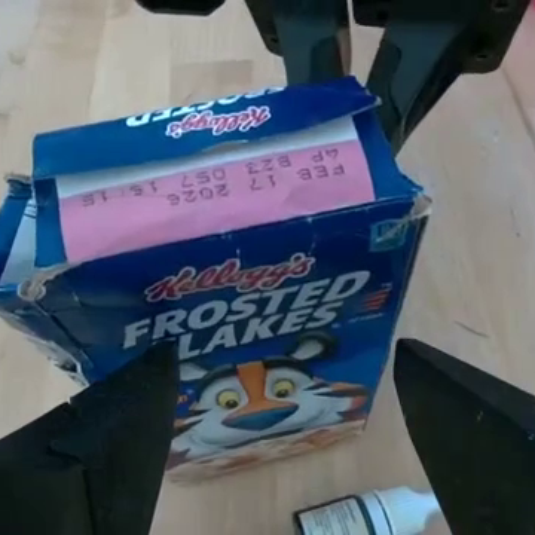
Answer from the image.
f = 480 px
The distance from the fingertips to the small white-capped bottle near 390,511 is 3.1 in.
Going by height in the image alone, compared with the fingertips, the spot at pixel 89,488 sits lower.
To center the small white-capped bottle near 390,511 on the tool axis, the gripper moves 1.5 in right and 2.6 in down.
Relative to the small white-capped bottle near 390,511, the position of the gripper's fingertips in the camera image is higher.
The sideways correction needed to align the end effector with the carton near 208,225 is 0.6 in left.
